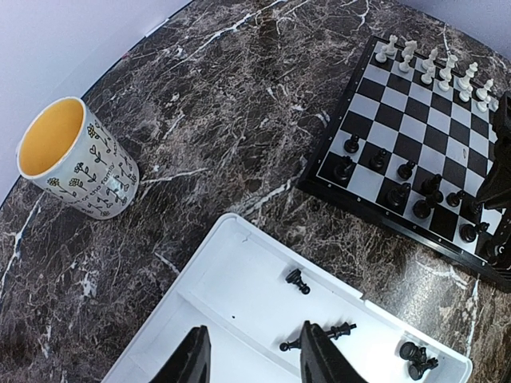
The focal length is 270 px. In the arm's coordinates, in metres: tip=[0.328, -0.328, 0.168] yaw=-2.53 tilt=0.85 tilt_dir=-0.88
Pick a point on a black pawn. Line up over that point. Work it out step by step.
Black pawn: pixel (405, 171)
Spot straight below the gripper: (268, 321)
Offset right in the picture ≈ 0.144 m
Offset up in the picture ≈ 0.130 m
Picture right, in the arm's axes = (cos(yaw), sin(yaw)) = (cos(-2.53), sin(-2.53)) = (-0.819, -0.574)
Picture up, in the arm's axes = (-sin(yaw), cos(yaw)) = (0.574, -0.819)
Move = offset right × picture right + offset up × picture up = 0.144 × (-0.819, -0.574) + 0.130 × (0.574, -0.819) = (-0.043, -0.189) m
Goal = tip + move = (0.328, -0.328) + (-0.043, -0.189) = (0.285, -0.517) m
Distance to move = √((-0.043)² + (-0.189)²) = 0.194 m
Lined up before moving (within 0.02 m)? 0.194 ≥ 0.02, so no
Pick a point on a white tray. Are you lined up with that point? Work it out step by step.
White tray: pixel (231, 289)
Spot straight below the gripper: (268, 321)
Offset right in the picture ≈ -0.033 m
Offset up in the picture ≈ 0.029 m
Picture right, in the arm's axes = (cos(yaw), sin(yaw)) = (cos(-2.53), sin(-2.53)) = (-0.819, -0.574)
Picture up, in the arm's axes = (-sin(yaw), cos(yaw)) = (0.574, -0.819)
Move = offset right × picture right + offset up × picture up = -0.033 × (-0.819, -0.574) + 0.029 × (0.574, -0.819) = (0.044, -0.005) m
Goal = tip + move = (0.328, -0.328) + (0.044, -0.005) = (0.372, -0.333) m
Distance to move = √(0.044² + (-0.005)²) = 0.044 m
Lined up (within 0.02 m)? 0.044 ≥ 0.02, so no
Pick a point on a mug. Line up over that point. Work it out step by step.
Mug: pixel (68, 155)
Spot straight below the gripper: (268, 321)
Offset right in the picture ≈ -0.151 m
Offset up in the picture ≈ 0.116 m
Picture right, in the arm's axes = (cos(yaw), sin(yaw)) = (cos(-2.53), sin(-2.53)) = (-0.819, -0.574)
Picture up, in the arm's axes = (-sin(yaw), cos(yaw)) = (0.574, -0.819)
Move = offset right × picture right + offset up × picture up = -0.151 × (-0.819, -0.574) + 0.116 × (0.574, -0.819) = (0.190, -0.008) m
Goal = tip + move = (0.328, -0.328) + (0.190, -0.008) = (0.518, -0.336) m
Distance to move = √(0.190² + (-0.008)²) = 0.190 m
Lined up before moving (within 0.02 m)? 0.190 ≥ 0.02, so no
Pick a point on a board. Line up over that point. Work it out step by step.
Board: pixel (421, 123)
Spot straight below the gripper: (268, 321)
Offset right in the picture ≈ 0.190 m
Offset up in the picture ≈ 0.196 m
Picture right, in the arm's axes = (cos(yaw), sin(yaw)) = (cos(-2.53), sin(-2.53)) = (-0.819, -0.574)
Picture up, in the arm's axes = (-sin(yaw), cos(yaw)) = (0.574, -0.819)
Move = offset right × picture right + offset up × picture up = 0.190 × (-0.819, -0.574) + 0.196 × (0.574, -0.819) = (-0.043, -0.270) m
Goal = tip + move = (0.328, -0.328) + (-0.043, -0.270) = (0.285, -0.598) m
Distance to move = √((-0.043)² + (-0.270)²) = 0.273 m
Lined up before moving (within 0.02 m)? 0.273 ≥ 0.02, so no
